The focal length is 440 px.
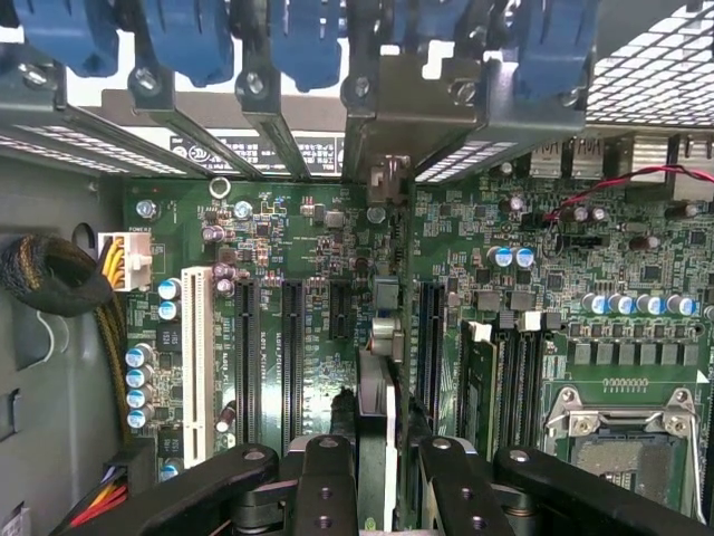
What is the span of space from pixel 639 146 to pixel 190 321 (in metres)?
0.192

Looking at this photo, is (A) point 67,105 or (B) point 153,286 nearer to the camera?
(A) point 67,105

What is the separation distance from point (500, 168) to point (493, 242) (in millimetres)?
33

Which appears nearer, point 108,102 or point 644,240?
point 108,102

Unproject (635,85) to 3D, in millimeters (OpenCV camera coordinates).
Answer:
(76, -51, 118)

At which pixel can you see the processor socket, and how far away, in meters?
(619, 437), 0.206 meters

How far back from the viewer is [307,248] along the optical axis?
0.638 feet

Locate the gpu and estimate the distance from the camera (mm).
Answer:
[378, 385], 139 mm

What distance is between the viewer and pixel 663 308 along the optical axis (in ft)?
0.651

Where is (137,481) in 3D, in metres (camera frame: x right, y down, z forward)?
(-0.091, 0.087, 0.182)

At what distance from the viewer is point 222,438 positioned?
0.647ft

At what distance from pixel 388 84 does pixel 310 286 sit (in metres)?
0.122

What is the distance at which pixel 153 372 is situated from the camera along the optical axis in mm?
194

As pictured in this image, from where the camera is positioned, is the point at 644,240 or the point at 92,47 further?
the point at 644,240

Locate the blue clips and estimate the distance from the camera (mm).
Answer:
[302, 38], 72 mm

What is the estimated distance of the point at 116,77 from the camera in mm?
81

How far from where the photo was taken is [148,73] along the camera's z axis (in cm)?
8.0

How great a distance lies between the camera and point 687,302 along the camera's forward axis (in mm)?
196

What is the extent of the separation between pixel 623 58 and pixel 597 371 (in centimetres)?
15.0

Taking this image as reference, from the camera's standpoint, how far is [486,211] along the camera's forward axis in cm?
19.6
